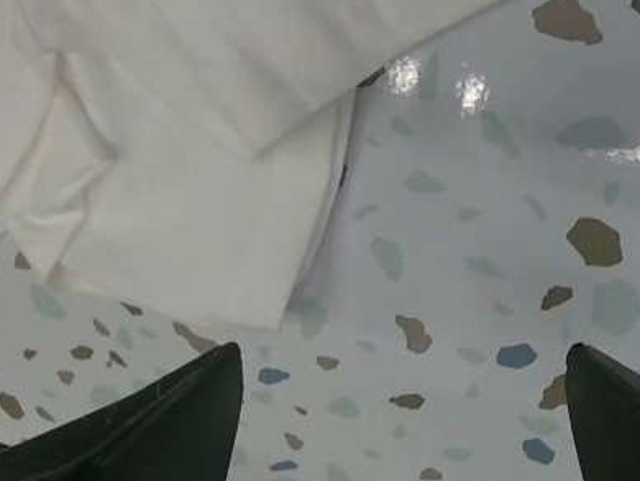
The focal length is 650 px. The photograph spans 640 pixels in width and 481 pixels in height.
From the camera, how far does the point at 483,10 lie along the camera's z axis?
7.49 inches

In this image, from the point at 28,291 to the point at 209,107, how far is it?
0.476 feet

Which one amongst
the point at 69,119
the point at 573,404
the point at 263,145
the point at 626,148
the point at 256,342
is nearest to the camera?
the point at 573,404

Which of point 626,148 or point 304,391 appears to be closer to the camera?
point 626,148

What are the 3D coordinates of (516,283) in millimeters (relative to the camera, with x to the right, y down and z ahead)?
(71, 15, 228)

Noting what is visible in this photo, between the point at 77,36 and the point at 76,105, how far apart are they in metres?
0.028

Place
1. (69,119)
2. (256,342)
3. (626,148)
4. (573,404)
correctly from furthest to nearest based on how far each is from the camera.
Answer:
(256,342) > (69,119) > (626,148) > (573,404)

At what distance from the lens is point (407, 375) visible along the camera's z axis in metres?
0.265

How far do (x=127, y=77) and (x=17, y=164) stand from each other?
0.189 ft

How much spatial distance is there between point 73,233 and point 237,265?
0.246 feet

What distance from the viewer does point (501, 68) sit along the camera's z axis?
19.6cm

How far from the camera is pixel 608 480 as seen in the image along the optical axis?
10.8 centimetres

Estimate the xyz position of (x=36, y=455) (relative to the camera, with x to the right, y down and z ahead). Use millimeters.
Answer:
(-36, 28, 86)

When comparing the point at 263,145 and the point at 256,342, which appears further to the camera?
the point at 256,342

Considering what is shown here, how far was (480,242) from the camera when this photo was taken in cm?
22.6

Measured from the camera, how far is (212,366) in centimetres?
12.8

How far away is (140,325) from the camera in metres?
0.303

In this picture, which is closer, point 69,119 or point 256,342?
point 69,119

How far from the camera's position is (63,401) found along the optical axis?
1.148 feet

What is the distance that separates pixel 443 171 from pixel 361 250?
46 mm

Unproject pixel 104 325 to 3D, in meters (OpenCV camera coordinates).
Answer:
(-0.098, 0.040, 0.311)

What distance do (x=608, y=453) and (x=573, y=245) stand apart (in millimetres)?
117

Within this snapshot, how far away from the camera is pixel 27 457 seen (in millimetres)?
86
